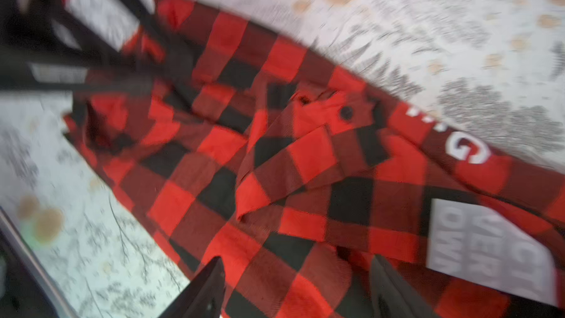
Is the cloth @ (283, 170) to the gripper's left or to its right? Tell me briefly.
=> The cloth @ (283, 170) is positioned to the gripper's left.
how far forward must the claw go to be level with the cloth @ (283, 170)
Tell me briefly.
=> The approach depth from the fingertips to the cloth @ (283, 170) is about 0.102 m.
